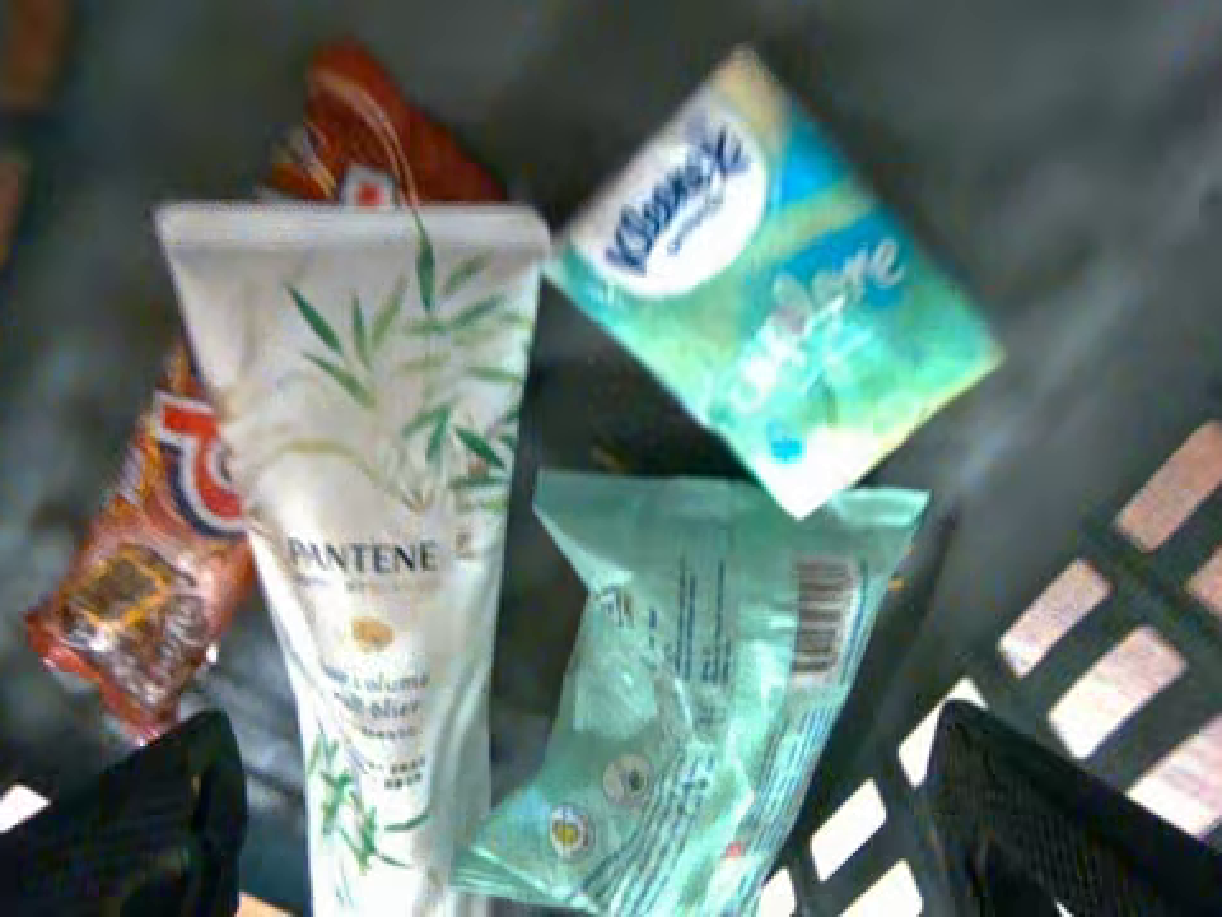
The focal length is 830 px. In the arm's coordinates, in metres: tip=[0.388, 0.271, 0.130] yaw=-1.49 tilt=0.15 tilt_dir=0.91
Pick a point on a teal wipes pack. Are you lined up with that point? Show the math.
Teal wipes pack: pixel (737, 594)
Spot straight below the gripper: (636, 459)
Offset right in the picture: about 0.022 m
Offset up in the picture: about -0.016 m
Picture right, in the arm's axes = (cos(yaw), sin(yaw)) = (cos(-1.49), sin(-1.49)) = (0.081, -0.997)
Picture up, in the arm's axes = (-sin(yaw), cos(yaw)) = (0.997, 0.081)
Move = offset right * picture right + offset up * picture up = 0.022 * (0.081, -0.997) + (-0.016) * (0.997, 0.081) = (-0.014, -0.023) m
Target = tip + move = (0.388, 0.271) + (-0.014, -0.023) = (0.374, 0.248) m
Distance to move = sqrt((-0.014)^2 + (-0.023)^2) = 0.027 m
Lined up (within 0.02 m)? 0.027 >= 0.02, so no
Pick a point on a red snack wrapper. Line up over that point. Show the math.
Red snack wrapper: pixel (126, 625)
Spot straight below the gripper: (636, 459)
Offset right in the picture: about -0.121 m
Offset up in the picture: about -0.042 m
Picture right, in the arm's axes = (cos(yaw), sin(yaw)) = (cos(-1.49), sin(-1.49)) = (0.081, -0.997)
Picture up, in the arm's axes = (-sin(yaw), cos(yaw)) = (0.997, 0.081)
Move = offset right * picture right + offset up * picture up = -0.121 * (0.081, -0.997) + (-0.042) * (0.997, 0.081) = (-0.052, 0.117) m
Target = tip + move = (0.388, 0.271) + (-0.052, 0.117) = (0.336, 0.388) m
Distance to move = sqrt((-0.052)^2 + 0.117^2) = 0.128 m
Already lined up (within 0.02 m)? 0.128 >= 0.02, so no
